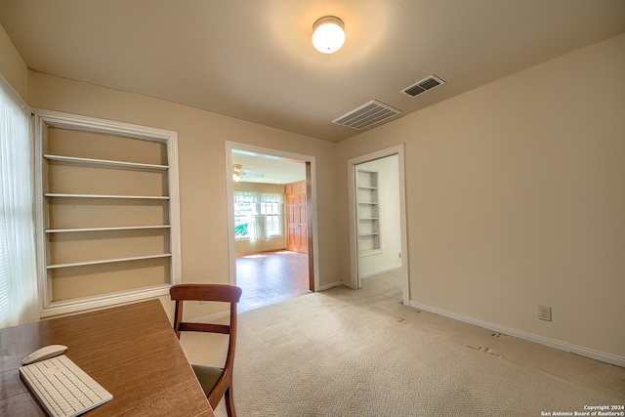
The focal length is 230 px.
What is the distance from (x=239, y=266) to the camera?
19.8ft

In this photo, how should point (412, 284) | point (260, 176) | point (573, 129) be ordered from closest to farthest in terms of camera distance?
point (573, 129) < point (412, 284) < point (260, 176)

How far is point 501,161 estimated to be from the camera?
2291 mm

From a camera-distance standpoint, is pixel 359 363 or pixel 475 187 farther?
pixel 475 187

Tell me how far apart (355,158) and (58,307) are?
12.3ft

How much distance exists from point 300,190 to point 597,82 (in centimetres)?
698

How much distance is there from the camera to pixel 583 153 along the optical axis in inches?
74.1

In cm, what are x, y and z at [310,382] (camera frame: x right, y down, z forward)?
(-2, 126, 169)

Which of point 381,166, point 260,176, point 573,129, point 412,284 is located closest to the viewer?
point 573,129

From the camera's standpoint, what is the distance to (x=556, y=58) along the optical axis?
198 centimetres

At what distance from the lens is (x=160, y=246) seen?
8.45ft

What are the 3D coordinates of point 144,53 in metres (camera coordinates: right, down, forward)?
(-1.32, -1.22, 1.83)

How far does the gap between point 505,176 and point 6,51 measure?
4.10 meters

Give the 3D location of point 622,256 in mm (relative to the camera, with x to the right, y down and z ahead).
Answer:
(2307, 356, 1736)

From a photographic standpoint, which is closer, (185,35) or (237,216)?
(185,35)

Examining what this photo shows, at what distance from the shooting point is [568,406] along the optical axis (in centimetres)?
141

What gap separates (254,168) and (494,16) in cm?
511

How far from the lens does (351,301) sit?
128 inches

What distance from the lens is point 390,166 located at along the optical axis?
5.09 m

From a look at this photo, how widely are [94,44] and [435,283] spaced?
391cm

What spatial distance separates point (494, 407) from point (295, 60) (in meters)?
2.79

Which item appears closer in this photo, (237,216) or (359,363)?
(359,363)

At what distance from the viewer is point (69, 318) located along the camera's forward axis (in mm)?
1246
